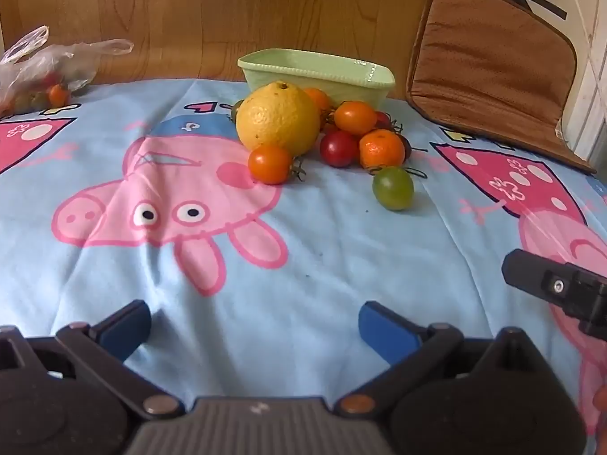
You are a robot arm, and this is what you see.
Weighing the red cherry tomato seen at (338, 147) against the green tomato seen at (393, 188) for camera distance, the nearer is the green tomato.
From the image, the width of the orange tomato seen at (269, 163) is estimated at 3 cm.
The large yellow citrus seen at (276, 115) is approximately 6 cm in width.
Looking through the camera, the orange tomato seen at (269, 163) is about 22 cm away.
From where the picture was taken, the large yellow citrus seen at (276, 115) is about 23 cm away.
